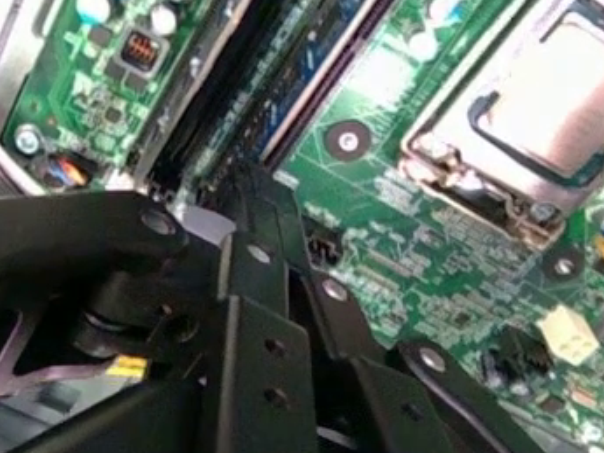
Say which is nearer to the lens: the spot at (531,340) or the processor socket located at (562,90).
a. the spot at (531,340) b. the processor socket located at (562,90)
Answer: b
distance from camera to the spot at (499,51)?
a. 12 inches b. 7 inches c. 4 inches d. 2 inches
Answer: b
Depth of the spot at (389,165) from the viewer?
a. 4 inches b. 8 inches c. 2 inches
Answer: b
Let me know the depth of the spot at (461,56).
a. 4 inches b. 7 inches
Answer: b
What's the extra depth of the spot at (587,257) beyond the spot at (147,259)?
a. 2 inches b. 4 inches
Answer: b
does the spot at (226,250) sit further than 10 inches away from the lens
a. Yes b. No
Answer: b
